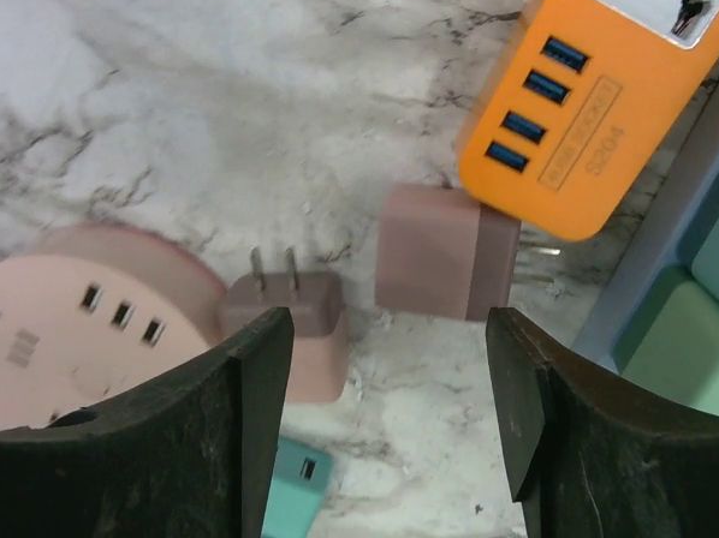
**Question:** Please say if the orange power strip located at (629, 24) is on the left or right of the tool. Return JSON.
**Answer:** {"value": "right"}

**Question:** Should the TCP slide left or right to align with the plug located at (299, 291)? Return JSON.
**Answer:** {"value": "left"}

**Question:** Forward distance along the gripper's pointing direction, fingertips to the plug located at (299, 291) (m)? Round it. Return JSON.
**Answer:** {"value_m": 0.03}

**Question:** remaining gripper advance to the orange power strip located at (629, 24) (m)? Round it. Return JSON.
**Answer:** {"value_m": 0.05}

